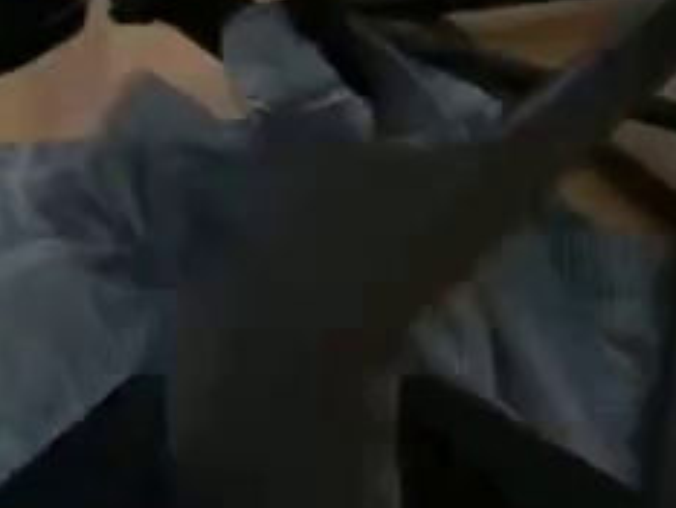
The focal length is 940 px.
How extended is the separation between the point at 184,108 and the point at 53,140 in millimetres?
65

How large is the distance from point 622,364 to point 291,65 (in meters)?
0.132

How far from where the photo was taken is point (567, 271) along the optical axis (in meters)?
0.312

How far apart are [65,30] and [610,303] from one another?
0.186 metres

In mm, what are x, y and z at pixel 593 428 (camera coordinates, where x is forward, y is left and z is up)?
(278, -70, -49)

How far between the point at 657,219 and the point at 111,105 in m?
0.226

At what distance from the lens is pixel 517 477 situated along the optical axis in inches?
3.17

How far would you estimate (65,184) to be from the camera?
14.13 inches

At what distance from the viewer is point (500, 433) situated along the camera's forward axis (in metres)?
0.091

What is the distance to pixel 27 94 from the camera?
1.421 feet

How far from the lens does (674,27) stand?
34.5 cm

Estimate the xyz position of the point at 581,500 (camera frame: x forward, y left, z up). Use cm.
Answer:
(7.7, -1.9, -1.9)

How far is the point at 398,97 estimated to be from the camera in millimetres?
295

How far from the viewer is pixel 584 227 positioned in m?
0.324

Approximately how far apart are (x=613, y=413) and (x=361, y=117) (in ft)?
0.365

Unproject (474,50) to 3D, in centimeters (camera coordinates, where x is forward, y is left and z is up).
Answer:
(37.9, -5.2, 8.0)

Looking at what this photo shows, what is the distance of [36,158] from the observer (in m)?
0.390
